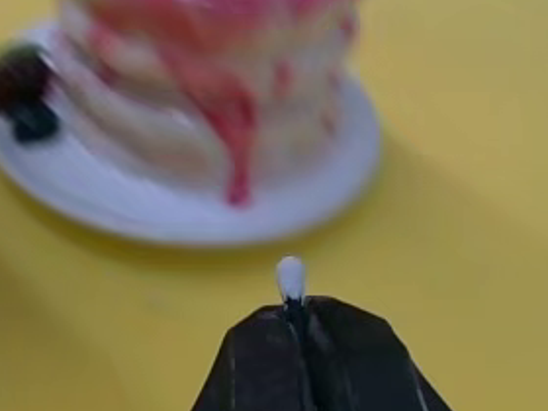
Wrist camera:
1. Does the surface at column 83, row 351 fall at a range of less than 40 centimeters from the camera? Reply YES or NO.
YES
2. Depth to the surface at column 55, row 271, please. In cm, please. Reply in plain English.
The depth of the surface at column 55, row 271 is 19.6 centimeters.
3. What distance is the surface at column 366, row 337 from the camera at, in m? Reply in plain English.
Looking through the camera, the surface at column 366, row 337 is about 0.081 meters away.
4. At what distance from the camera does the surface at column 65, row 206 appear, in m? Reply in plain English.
Measured from the camera, the surface at column 65, row 206 is 0.198 meters away.
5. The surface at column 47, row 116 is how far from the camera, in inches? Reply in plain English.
From the viewpoint of this photo, the surface at column 47, row 116 is 8.4 inches away.
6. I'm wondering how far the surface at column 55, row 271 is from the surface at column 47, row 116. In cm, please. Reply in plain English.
Straight-line distance, the surface at column 47, row 116 to the surface at column 55, row 271: 4.6 centimeters.
